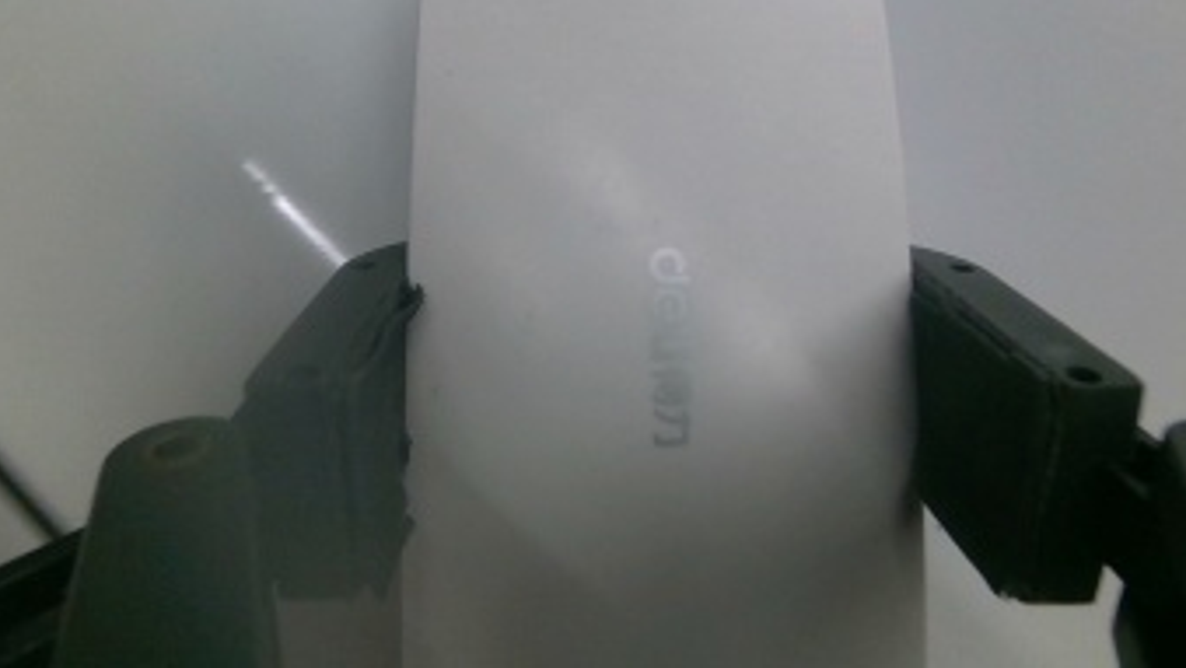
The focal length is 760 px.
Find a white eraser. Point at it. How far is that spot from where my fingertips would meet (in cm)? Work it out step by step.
Where the fingertips would meet: at (643, 292), depth ≈ 11.2 cm
White eraser: at (662, 505), depth ≈ 8.1 cm
Forward = object depth − fingertip depth = 8.1 − 11.2 = -3.1 cm
Right of the fingertips ≈ 0.0 cm
Down from the fingertips ≈ 2.1 cm
Distance = √(forward² + right² + down²) = √((-3.1)² + 0.0² + 2.1²) = 3.7 cm
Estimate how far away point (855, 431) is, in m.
0.083
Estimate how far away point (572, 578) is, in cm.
8.1
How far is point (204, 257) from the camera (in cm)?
11.5
